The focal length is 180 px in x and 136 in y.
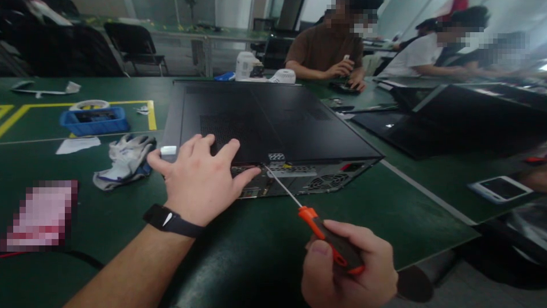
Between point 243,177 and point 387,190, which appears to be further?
point 387,190

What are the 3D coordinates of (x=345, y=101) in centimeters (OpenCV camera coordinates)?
(32.3, -32.1, 98.3)

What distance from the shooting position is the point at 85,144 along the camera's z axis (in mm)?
409

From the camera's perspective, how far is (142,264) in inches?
5.21

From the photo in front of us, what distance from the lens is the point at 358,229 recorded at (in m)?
0.169

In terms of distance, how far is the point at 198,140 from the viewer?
0.794 feet

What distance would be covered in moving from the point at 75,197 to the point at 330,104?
949 mm

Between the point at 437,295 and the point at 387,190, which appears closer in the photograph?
the point at 387,190

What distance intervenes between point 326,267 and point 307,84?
121.2cm

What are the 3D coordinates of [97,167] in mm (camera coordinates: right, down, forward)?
(-402, 38, 348)

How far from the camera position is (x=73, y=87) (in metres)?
0.610

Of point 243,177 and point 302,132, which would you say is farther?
point 302,132

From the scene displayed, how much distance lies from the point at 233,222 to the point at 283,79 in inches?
26.29

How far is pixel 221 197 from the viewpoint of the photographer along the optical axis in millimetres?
195

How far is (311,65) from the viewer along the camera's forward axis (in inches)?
50.20

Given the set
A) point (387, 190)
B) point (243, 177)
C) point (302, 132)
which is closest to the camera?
point (243, 177)

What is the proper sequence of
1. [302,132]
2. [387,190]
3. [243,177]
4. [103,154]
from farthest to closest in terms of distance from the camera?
[302,132], [387,190], [103,154], [243,177]

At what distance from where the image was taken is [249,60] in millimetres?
919

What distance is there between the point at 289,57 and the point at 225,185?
4.489 feet

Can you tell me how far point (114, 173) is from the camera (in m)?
0.342

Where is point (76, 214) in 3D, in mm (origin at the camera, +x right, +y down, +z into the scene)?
(-379, 152, 275)

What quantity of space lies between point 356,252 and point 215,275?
227 millimetres

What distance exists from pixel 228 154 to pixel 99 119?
54.4 centimetres
